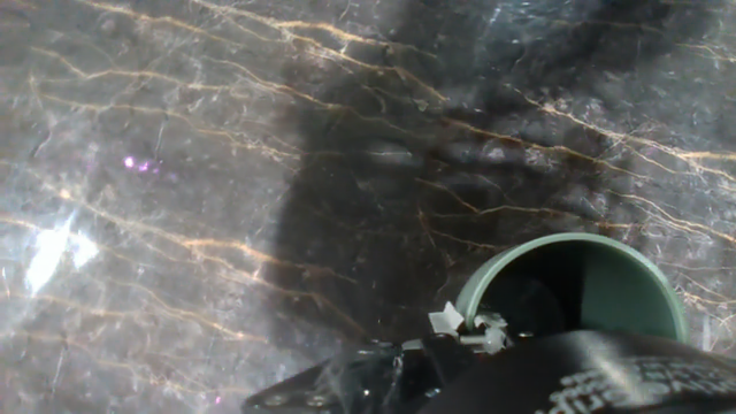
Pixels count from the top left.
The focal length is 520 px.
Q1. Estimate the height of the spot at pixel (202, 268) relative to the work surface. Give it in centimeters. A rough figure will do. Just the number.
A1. 0

